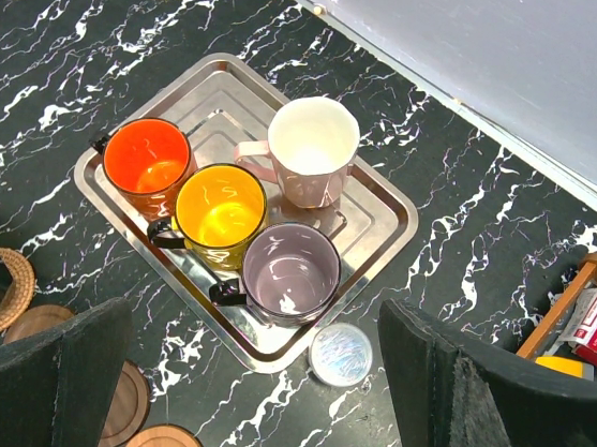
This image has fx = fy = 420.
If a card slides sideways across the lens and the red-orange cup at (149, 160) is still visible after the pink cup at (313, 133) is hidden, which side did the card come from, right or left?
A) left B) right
B
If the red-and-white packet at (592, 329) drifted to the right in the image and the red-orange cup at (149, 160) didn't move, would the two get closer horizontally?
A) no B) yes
A
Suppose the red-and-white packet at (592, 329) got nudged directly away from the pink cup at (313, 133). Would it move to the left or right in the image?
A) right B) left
A
